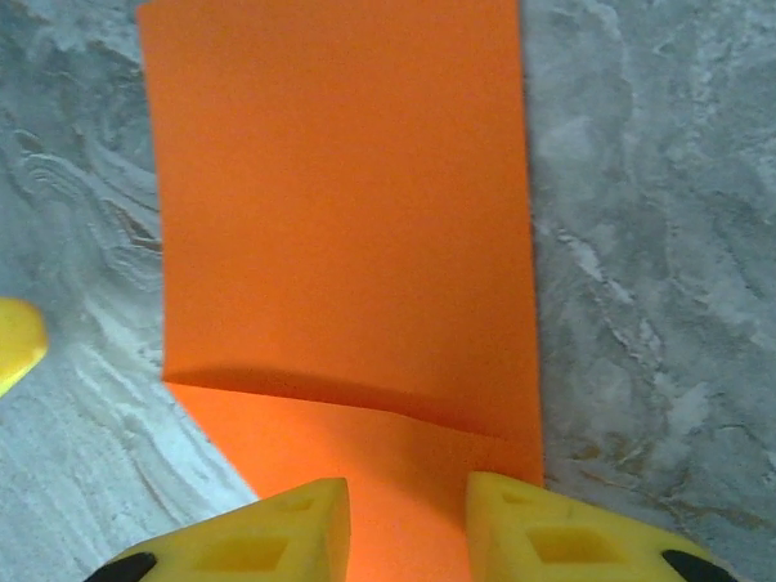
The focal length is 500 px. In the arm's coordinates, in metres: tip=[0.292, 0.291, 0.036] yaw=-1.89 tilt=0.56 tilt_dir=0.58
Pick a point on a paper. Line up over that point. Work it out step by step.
Paper: at (351, 305)
Going straight down, the gripper lands at: (442, 467)
Error right in the picture ≈ -0.021 m
Error up in the picture ≈ 0.034 m
Picture right, in the arm's axes = (cos(yaw), sin(yaw)) = (cos(-1.89), sin(-1.89)) = (-0.314, -0.949)
Picture up, in the arm's axes = (-sin(yaw), cos(yaw)) = (0.949, -0.314)
Move = error right × picture right + error up × picture up = -0.021 × (-0.314, -0.949) + 0.034 × (0.949, -0.314) = (0.039, 0.009) m
New position = tip + move = (0.292, 0.291) + (0.039, 0.009) = (0.331, 0.300) m
Distance to move = √(0.039² + 0.009²) = 0.040 m
Lined up before the move (within 0.02 m)? 0.040 ≥ 0.02, so no
